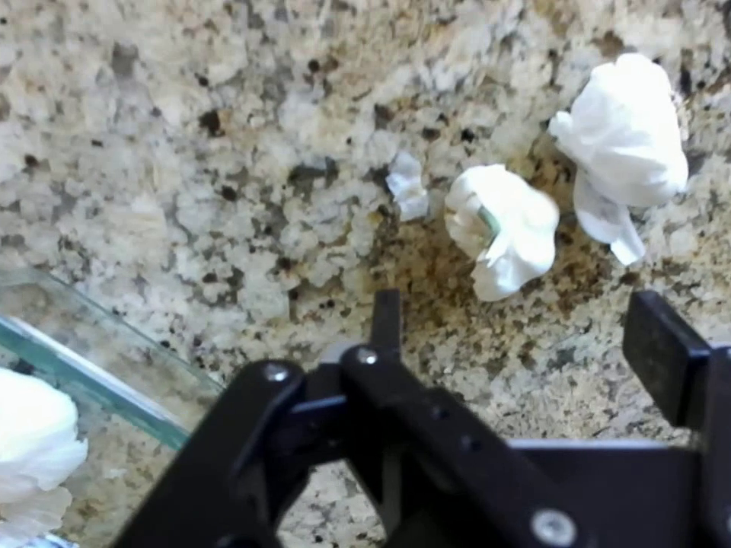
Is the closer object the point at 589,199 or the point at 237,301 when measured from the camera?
the point at 589,199

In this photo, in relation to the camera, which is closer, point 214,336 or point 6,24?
point 6,24

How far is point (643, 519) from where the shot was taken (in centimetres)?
7.7

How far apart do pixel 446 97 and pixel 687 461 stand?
0.17 meters

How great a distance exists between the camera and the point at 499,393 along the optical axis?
0.908ft

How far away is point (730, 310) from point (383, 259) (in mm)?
171

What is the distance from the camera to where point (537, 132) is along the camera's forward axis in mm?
225

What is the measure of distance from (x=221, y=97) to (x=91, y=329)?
11.9 centimetres

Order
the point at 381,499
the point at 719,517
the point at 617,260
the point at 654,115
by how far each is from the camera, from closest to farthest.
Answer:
the point at 719,517 < the point at 381,499 < the point at 654,115 < the point at 617,260

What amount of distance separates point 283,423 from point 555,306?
0.607 feet

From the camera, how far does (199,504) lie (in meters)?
0.08

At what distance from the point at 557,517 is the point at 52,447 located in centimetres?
24.4

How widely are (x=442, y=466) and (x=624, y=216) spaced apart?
0.18 metres

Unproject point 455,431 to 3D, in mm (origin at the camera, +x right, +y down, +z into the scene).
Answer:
(15, 26, 89)

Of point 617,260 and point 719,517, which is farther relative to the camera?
point 617,260

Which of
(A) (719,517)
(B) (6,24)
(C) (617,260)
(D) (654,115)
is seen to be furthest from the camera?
(C) (617,260)

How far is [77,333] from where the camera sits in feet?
0.85

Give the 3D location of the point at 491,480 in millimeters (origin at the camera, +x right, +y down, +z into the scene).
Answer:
(17, 29, 76)

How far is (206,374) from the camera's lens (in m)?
0.27

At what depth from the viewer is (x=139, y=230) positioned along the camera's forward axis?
244 millimetres

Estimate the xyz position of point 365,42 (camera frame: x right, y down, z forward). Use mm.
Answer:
(0, -88, 212)

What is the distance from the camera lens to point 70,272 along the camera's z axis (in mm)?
252

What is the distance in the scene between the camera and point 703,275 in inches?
9.81
